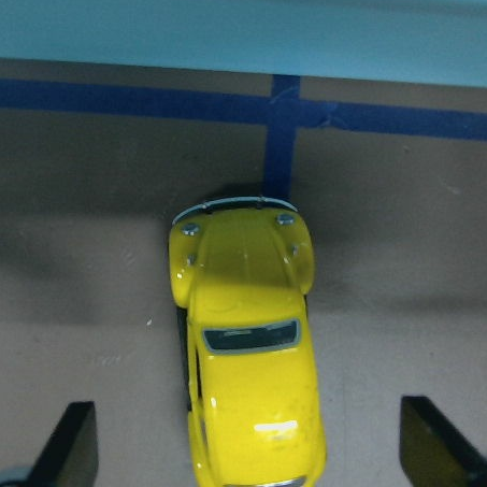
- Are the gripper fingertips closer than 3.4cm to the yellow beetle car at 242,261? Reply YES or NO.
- NO.
